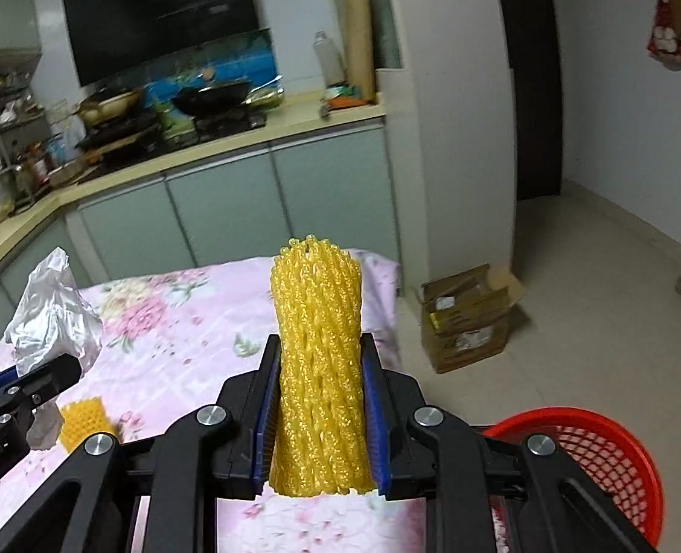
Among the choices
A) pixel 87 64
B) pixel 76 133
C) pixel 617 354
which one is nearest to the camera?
pixel 617 354

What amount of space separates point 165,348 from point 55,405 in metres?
0.275

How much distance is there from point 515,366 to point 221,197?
1.116 metres

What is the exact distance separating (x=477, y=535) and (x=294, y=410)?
60 millimetres

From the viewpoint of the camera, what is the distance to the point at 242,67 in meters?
1.403

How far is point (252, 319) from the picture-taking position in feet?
1.441

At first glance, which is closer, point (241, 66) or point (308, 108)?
point (308, 108)

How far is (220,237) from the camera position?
4.008ft

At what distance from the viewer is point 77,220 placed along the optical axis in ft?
3.500

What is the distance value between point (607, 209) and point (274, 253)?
6.162 ft

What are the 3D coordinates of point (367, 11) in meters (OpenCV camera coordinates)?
(0.094, -0.807, 0.925)

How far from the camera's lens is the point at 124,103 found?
1.086m

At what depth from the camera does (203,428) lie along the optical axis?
0.071 meters

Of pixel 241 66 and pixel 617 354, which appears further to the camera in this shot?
pixel 241 66

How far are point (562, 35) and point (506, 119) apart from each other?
4.575 feet

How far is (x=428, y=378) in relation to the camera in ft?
3.765

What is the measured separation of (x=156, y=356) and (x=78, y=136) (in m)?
1.528

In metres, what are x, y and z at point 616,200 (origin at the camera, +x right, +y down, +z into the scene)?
(1.599, -0.406, 1.671)

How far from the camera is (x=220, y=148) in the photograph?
1.076 metres

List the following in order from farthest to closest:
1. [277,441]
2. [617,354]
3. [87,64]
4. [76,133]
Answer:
[76,133], [87,64], [617,354], [277,441]

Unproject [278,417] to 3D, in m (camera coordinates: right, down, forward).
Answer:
(-0.017, 0.039, 0.096)

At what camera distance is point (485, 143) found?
947mm

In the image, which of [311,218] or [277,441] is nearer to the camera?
[277,441]
